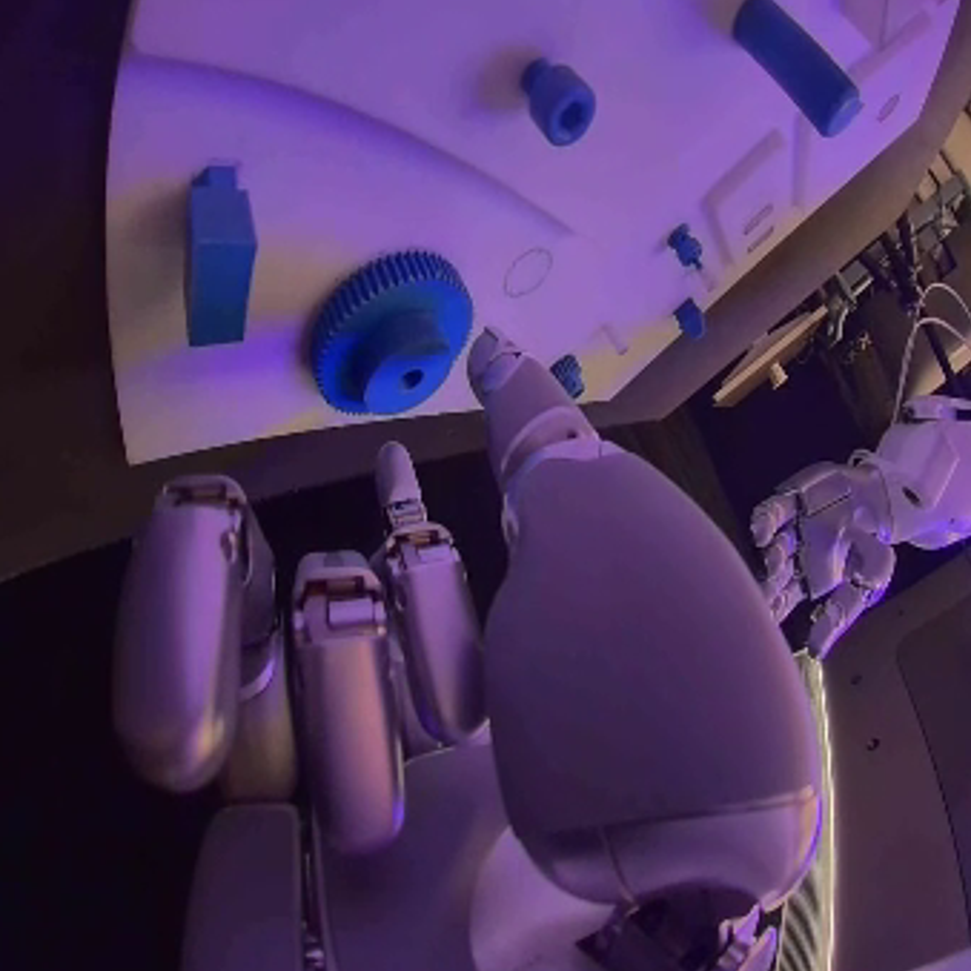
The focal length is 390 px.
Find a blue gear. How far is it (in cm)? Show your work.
Location: (390, 333)
Opposite edges: (316, 385), (464, 287)
Size in pixels = sqrt((464 - 316)^2 + (385 - 287)^2) = 178 px
Actual size: about 5.6 cm
Distance = focal length * actual size / size in pixels = 390 * 5.6 / 178 = 12.3 cm
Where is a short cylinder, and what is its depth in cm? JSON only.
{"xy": [559, 101], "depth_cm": 6.5}
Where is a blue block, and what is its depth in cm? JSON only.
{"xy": [219, 262], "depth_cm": 5.3}
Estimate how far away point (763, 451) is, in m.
1.970
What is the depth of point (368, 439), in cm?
20.0
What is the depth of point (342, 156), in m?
0.072
